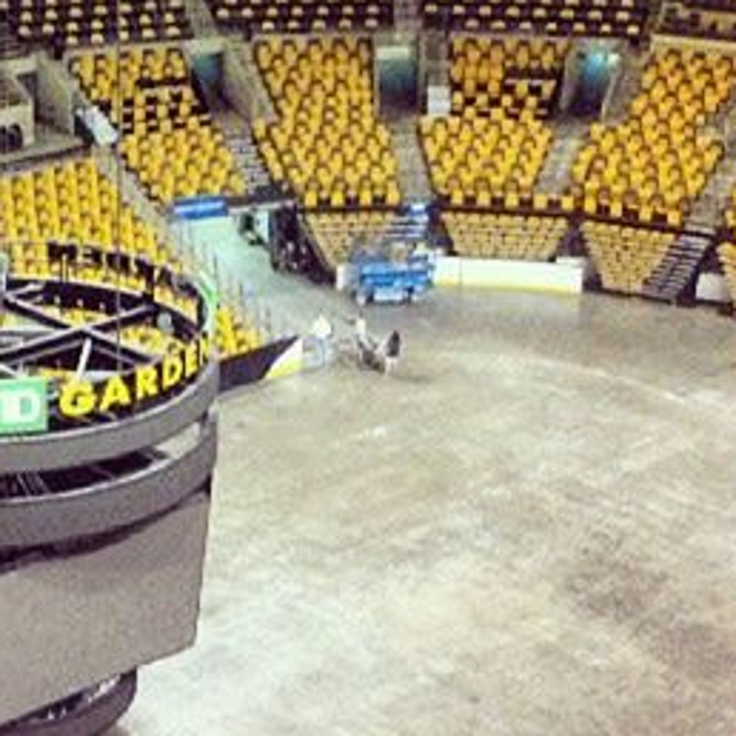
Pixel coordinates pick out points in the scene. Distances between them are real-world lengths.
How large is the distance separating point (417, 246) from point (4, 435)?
1817cm

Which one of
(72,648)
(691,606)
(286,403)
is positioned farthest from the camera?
(286,403)

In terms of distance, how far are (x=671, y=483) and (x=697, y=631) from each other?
4.34 metres

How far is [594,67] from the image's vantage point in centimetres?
3976

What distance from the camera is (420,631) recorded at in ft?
79.9

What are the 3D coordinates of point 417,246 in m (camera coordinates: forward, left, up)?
(36.41, -0.88, 2.14)

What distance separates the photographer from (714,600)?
25.2m

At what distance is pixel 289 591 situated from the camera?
82.9ft

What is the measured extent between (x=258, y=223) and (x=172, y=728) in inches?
634

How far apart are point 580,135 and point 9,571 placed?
2129cm

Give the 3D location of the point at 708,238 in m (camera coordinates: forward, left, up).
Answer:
(36.16, -5.98, 2.28)

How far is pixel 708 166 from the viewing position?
122ft

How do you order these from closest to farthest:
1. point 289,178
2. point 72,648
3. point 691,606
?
point 72,648
point 691,606
point 289,178

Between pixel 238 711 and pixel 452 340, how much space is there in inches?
491

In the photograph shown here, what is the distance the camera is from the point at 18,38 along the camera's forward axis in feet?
123

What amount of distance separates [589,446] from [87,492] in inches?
472

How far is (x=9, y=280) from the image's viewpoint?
23.3 meters

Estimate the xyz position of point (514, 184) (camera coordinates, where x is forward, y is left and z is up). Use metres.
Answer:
(37.48, -2.67, 3.35)

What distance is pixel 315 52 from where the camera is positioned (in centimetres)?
3919

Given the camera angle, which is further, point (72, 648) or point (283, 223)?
point (283, 223)

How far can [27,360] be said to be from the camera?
70.2ft

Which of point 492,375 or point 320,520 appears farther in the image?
point 492,375
